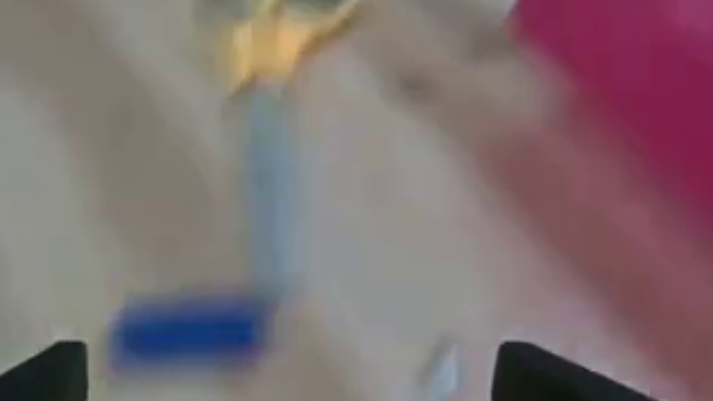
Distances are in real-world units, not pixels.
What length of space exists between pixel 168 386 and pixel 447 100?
18.7cm

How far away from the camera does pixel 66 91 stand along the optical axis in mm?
301

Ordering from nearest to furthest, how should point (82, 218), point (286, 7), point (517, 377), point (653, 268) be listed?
point (517, 377), point (82, 218), point (653, 268), point (286, 7)

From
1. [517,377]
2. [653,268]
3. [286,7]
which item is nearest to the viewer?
[517,377]

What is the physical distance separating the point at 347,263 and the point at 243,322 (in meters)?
0.048

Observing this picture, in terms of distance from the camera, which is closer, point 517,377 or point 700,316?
point 517,377

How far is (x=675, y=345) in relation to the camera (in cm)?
28.1

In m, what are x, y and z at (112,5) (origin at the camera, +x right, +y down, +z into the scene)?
(-0.118, -0.094, 0.345)

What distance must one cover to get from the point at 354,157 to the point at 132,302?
0.374 ft

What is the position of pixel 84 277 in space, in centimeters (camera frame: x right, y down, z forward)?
(-9.5, 2.7, 24.5)

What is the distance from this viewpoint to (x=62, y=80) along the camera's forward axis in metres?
0.306

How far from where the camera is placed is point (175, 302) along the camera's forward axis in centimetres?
24.7

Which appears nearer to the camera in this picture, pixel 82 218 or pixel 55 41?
pixel 82 218

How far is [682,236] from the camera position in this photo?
0.316 meters

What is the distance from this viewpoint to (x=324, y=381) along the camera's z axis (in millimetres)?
241

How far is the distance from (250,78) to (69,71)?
8.0cm

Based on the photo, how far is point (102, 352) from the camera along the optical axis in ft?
0.749

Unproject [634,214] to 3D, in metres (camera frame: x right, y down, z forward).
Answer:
(0.109, 0.006, 0.320)

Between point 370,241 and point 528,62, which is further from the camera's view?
point 528,62

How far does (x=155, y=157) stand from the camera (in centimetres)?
28.8

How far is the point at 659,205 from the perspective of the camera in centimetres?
32.4

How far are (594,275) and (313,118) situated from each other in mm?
127

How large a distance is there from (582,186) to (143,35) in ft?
0.667
